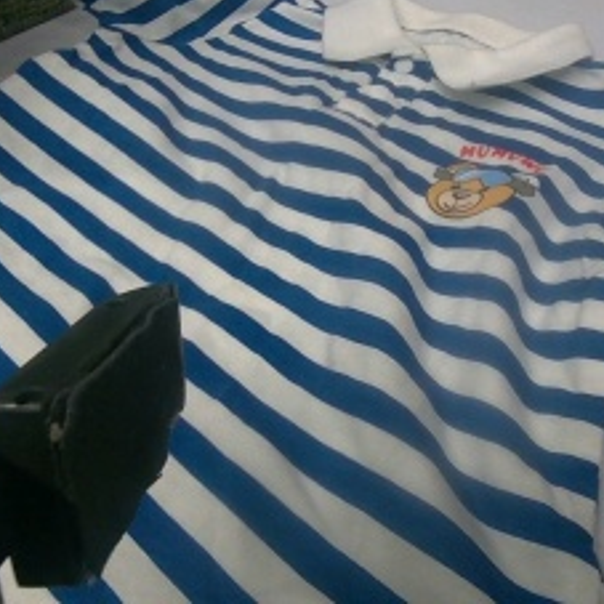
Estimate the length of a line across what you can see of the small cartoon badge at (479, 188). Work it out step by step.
True span ≈ 3.7 cm
Opposite edges: (429, 188), (533, 188)
Span in the image = 533 − 429 = 104 px
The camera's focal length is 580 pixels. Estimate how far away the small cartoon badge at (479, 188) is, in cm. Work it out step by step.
Depth = focal length × true span / span in the image = 580 × 3.7 / 104 = 20.6 cm
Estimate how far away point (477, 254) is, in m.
0.183
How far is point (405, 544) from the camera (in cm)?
12.5
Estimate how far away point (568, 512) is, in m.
0.130
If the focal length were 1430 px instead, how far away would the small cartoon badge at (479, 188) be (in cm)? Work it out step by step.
Depth = focal length × true span / span in the image = 1430 × 3.7 / 104 = 50.9 cm
